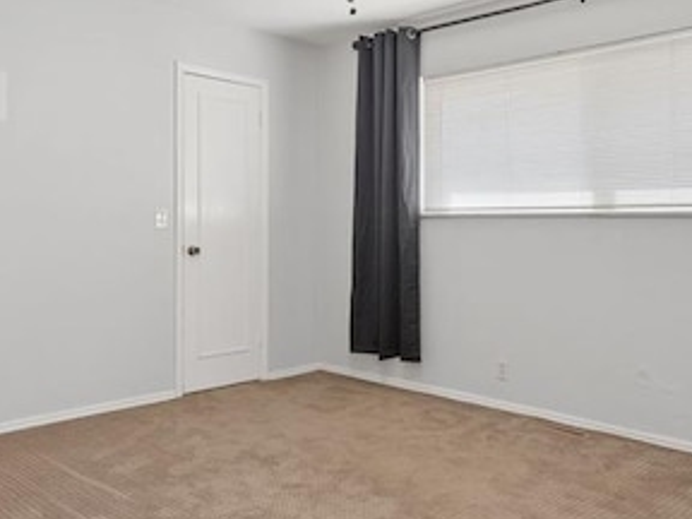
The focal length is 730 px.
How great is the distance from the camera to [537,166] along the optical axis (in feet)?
14.3

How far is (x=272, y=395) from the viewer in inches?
191

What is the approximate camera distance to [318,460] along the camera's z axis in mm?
3531

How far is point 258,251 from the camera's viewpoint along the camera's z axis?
5305 millimetres

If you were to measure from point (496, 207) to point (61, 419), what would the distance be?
2.87 meters

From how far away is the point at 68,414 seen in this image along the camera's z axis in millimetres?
4234

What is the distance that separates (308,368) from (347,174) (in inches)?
60.0

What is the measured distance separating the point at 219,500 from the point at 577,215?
97.3 inches

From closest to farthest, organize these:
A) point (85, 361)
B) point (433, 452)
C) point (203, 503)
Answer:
point (203, 503) → point (433, 452) → point (85, 361)

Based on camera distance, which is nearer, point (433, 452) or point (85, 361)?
point (433, 452)

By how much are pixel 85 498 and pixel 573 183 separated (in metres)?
3.00

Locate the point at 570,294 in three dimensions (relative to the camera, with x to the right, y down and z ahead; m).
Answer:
(1.28, 0.20, 4.19)

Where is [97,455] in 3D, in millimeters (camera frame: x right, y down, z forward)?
(-1205, 947, 3574)

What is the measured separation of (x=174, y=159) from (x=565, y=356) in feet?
8.90

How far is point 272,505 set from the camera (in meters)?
2.97

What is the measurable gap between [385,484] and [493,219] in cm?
196

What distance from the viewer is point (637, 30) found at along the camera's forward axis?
3857 mm

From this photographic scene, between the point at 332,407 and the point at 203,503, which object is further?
the point at 332,407

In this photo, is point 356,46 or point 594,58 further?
point 356,46

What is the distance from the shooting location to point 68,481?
3.22 m

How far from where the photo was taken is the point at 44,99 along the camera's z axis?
13.5 feet

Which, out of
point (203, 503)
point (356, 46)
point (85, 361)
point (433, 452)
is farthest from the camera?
point (356, 46)

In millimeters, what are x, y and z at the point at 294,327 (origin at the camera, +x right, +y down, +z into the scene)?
(-392, 517, 5576)
